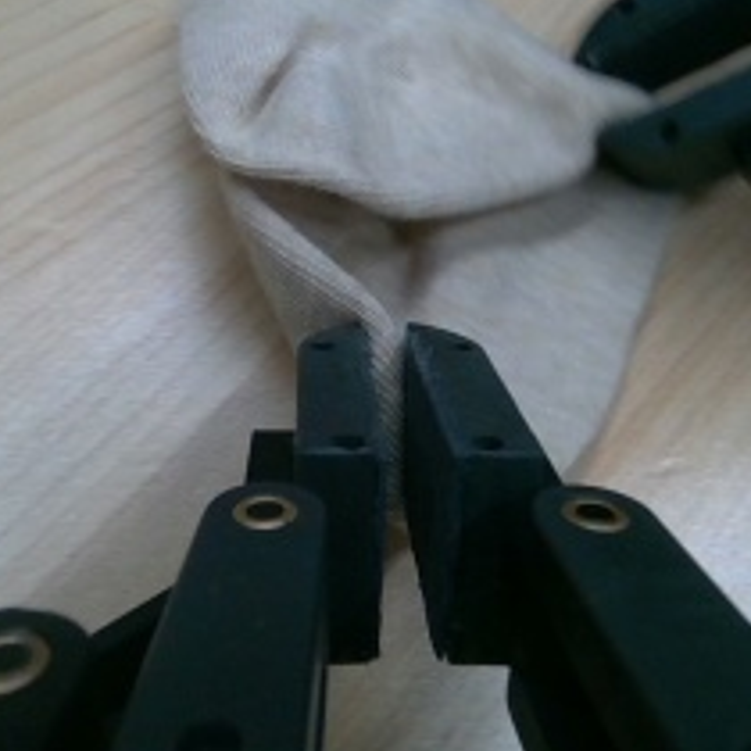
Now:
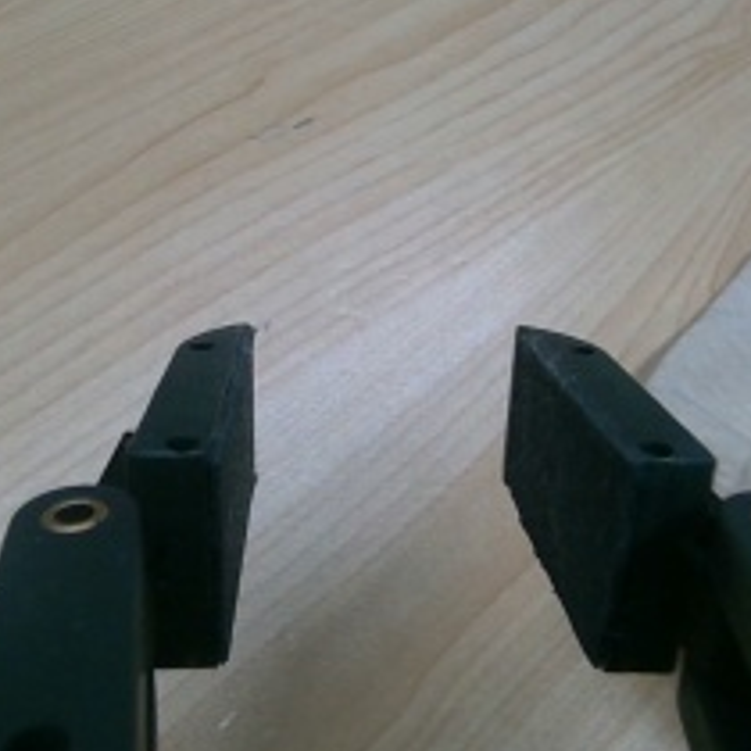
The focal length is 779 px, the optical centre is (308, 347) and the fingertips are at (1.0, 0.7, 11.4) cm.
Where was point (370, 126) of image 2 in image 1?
out of view
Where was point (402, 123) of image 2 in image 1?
out of view
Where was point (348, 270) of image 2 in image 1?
[55, 166]
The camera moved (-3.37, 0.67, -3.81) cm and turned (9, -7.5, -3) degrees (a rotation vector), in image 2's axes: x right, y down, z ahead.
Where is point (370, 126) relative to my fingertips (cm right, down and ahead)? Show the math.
In image 1: out of view, so can't triangulate
Estimated depth ≈ 20.8 cm
Right of the camera = (x - centre x) · depth / focal length = (370 - 308) · 20.8 / 779 = 1.7 cm
Down from the camera = (y - centre y) · depth / focal length = (126 - 347) · 20.8 / 779 = -5.9 cm
From the fingertips = (right, down, depth) - fingertips = (1.7, -5.9, 20.8) - (1.0, 0.7, 11.4) = (0.7, -6.6, 9.4) cm
Between the fingers? no
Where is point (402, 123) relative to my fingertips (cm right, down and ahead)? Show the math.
In image 1: out of view, so can't triangulate
Estimated depth ≈ 20.9 cm
Right of the camera = (x - centre x) · depth / focal length = (402 - 308) · 20.9 / 779 = 2.5 cm
Down from the camera = (y - centre y) · depth / focal length = (123 - 347) · 20.9 / 779 = -6.0 cm
From the fingertips = (right, down, depth) - fingertips = (2.5, -6.0, 20.9) - (1.0, 0.7, 11.4) = (1.5, -6.7, 9.5) cm
Between the fingers? no
